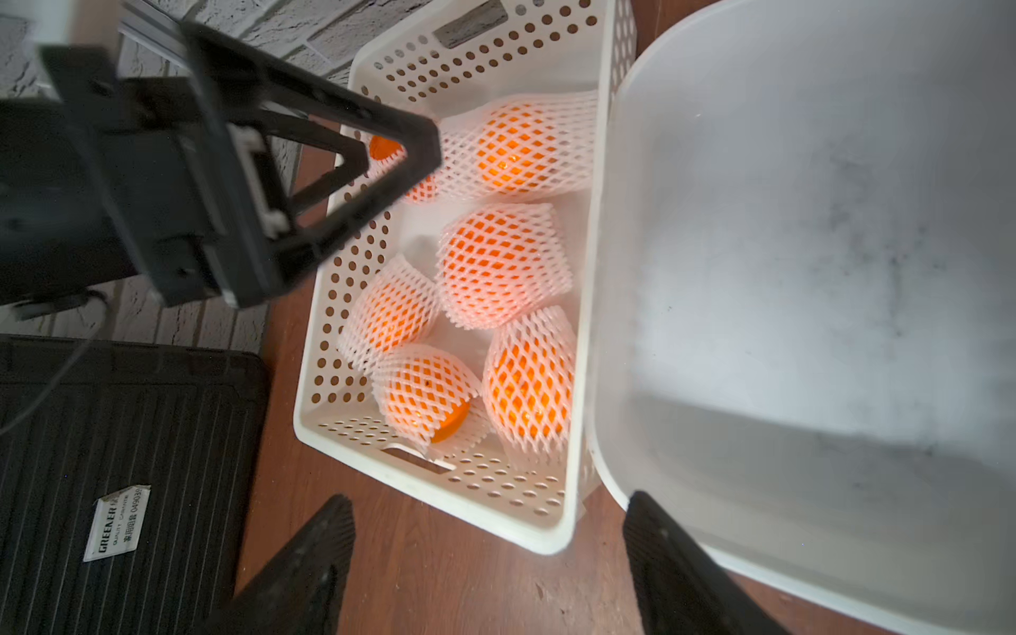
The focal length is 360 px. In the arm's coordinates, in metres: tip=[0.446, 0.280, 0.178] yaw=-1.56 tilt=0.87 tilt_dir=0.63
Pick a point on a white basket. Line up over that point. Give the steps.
White basket: pixel (534, 56)
Going straight down, the gripper lands at: (606, 460)
Error right in the picture ≈ -0.057 m
Error up in the picture ≈ 0.292 m
Picture right, in the arm's axes = (cos(yaw), sin(yaw)) = (cos(-1.56), sin(-1.56)) = (0.011, -1.000)
Picture up, in the arm's axes = (-sin(yaw), cos(yaw)) = (1.000, 0.011)
Move = error right × picture right + error up × picture up = -0.057 × (0.011, -1.000) + 0.292 × (1.000, 0.011) = (0.291, 0.060) m
New position = tip + move = (0.446, 0.280) + (0.291, 0.060) = (0.737, 0.340) m
Length of the move = √(0.291² + 0.060²) = 0.297 m
Lined up before the move (within 0.02 m)? 0.297 ≥ 0.02, so no
